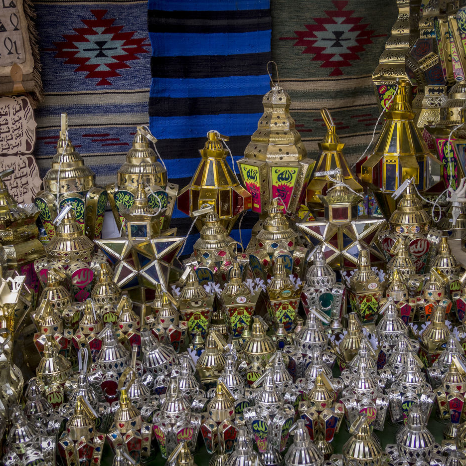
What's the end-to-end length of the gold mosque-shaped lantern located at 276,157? Approx. 36 cm.
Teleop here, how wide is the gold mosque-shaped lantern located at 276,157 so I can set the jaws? Approx. 20 cm.
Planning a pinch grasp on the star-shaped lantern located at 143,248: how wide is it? Approx. 25 cm.
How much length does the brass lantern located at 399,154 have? Approx. 38 cm.
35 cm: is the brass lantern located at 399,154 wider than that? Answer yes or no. No.
